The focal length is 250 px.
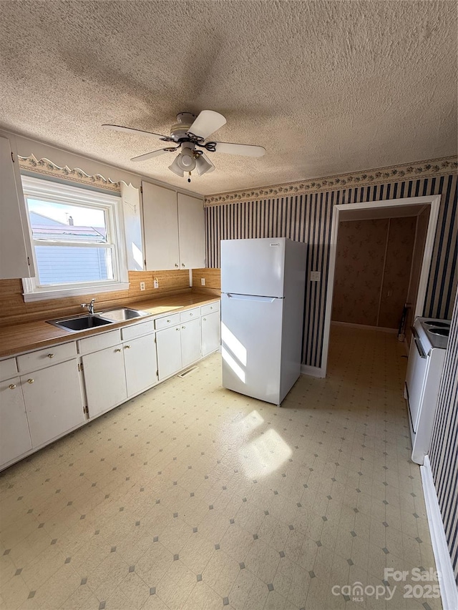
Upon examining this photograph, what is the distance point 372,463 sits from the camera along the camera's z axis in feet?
6.17

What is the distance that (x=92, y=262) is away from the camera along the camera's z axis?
9.28 ft

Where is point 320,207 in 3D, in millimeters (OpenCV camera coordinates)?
(1073, -1144, 2908)

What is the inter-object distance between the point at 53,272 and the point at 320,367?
3218 millimetres

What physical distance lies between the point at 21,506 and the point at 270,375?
2065mm

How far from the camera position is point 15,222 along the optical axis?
190 centimetres

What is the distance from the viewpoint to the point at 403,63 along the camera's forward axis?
1150 mm

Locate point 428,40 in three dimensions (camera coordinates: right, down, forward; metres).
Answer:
(0.82, -1.10, 1.02)

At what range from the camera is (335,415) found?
7.99ft

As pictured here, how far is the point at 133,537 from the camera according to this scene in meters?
1.39

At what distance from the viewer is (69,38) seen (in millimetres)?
1037

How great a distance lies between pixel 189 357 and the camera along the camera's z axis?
11.0 ft

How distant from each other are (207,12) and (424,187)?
2.46m

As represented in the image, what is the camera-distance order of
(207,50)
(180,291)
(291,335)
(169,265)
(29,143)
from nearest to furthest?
1. (207,50)
2. (29,143)
3. (291,335)
4. (169,265)
5. (180,291)

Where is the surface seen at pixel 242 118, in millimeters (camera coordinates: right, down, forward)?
(88, -1239, 1641)

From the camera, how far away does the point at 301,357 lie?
328cm

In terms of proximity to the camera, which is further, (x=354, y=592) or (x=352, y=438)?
(x=352, y=438)

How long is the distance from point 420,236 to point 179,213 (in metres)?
3.76

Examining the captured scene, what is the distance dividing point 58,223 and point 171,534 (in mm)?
2771

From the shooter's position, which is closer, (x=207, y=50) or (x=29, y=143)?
(x=207, y=50)

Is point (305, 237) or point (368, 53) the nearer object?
point (368, 53)

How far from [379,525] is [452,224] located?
8.35 feet

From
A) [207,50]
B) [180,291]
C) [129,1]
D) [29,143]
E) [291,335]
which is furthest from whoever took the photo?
[180,291]
